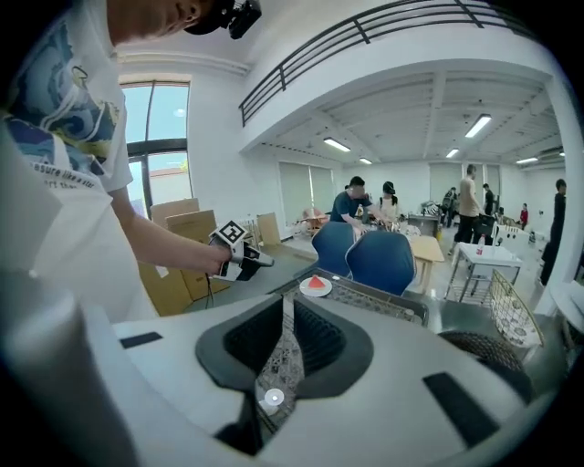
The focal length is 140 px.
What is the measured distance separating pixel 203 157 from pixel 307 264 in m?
2.983

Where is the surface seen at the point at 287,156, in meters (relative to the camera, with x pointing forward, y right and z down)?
(3.818, -0.153, -2.166)

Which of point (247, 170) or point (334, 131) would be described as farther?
point (247, 170)

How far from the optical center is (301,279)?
2.316 ft

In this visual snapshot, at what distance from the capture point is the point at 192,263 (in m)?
0.272

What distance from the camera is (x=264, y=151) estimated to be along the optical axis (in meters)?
3.306

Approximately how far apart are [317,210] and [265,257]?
13.355 ft

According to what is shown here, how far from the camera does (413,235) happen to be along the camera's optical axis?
1307 millimetres

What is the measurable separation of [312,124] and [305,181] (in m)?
2.193

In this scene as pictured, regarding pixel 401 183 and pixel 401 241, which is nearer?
pixel 401 241

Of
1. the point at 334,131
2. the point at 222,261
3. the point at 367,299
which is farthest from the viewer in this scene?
the point at 334,131

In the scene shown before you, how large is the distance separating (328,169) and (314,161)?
89.1 centimetres

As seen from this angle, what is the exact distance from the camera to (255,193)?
10.921 feet

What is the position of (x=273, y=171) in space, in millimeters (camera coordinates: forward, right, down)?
(3581, -538, -1594)

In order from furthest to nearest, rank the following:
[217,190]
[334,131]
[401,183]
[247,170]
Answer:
[401,183] → [247,170] → [217,190] → [334,131]

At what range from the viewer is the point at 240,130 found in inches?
109.23

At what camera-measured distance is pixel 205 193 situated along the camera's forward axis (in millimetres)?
2564

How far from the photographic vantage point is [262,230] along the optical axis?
344.1 centimetres

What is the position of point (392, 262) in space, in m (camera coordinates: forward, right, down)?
(0.682, 0.571, 0.188)

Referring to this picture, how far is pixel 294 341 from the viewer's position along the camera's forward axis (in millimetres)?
358

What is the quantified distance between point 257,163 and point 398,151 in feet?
14.708

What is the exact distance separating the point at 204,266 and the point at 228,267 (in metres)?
0.057

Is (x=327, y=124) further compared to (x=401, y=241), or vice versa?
(x=327, y=124)
